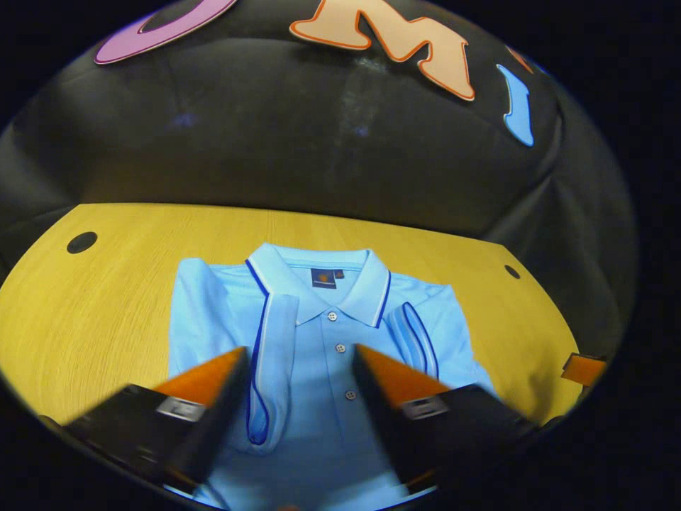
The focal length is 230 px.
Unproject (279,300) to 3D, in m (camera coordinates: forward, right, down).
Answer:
(0.183, -0.051, 0.044)

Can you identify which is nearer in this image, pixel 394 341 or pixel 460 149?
pixel 394 341

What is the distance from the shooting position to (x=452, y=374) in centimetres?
15.9

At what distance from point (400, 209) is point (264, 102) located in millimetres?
283

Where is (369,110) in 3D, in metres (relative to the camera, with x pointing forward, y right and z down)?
(0.243, 0.050, -0.217)

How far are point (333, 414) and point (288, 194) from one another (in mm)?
304

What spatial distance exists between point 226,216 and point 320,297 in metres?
0.196

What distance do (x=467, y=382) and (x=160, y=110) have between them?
480 mm

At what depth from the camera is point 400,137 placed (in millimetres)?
280

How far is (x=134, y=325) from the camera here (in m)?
0.119

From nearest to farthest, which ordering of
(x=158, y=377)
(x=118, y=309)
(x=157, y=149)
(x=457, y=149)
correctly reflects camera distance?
(x=158, y=377) → (x=118, y=309) → (x=157, y=149) → (x=457, y=149)

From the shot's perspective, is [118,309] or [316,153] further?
[316,153]

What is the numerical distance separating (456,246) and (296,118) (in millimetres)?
370

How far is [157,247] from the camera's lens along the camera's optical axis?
0.653 feet

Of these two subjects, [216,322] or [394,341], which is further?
[394,341]

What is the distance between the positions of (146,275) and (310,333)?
0.174 m

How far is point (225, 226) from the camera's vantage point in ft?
0.882

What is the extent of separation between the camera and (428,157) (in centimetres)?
31.3

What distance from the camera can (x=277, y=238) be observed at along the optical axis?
0.277 meters

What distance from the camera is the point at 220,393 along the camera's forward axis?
0.075 m

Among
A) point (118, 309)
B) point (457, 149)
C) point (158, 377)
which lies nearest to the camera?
point (158, 377)

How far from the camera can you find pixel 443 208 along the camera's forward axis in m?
0.396

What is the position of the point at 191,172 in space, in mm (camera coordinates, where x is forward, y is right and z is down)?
(241, -197, -133)
